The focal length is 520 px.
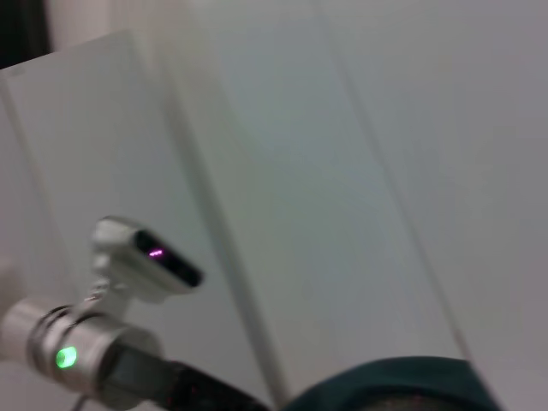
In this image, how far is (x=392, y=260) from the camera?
2.165ft

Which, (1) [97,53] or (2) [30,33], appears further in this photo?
(2) [30,33]

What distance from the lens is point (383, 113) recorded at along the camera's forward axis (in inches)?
22.96

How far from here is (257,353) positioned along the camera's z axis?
1.32m

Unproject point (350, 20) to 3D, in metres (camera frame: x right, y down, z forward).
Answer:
(0.079, -0.208, 0.581)

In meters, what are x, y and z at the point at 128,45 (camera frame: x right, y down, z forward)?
(-0.386, -0.413, 1.338)

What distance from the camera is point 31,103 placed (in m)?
1.29

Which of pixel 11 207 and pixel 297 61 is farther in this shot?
pixel 11 207

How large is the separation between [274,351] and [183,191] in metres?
0.46

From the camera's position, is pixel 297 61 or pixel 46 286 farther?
pixel 46 286

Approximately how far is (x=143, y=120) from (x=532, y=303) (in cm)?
107.1

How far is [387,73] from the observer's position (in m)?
0.56

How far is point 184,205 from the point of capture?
1.33 metres

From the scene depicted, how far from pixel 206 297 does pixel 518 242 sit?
37.34 inches

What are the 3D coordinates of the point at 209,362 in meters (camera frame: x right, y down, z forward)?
(-0.175, 0.386, 1.294)

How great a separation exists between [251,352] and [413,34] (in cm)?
99.1

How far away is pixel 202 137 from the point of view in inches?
46.55

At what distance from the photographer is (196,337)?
1298 millimetres

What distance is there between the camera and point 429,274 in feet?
1.98

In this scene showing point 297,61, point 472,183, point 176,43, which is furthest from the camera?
point 176,43

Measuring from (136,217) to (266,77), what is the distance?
0.65 metres

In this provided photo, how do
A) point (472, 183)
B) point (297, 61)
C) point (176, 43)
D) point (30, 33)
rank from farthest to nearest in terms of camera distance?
1. point (30, 33)
2. point (176, 43)
3. point (297, 61)
4. point (472, 183)

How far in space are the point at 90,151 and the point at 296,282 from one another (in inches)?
26.45
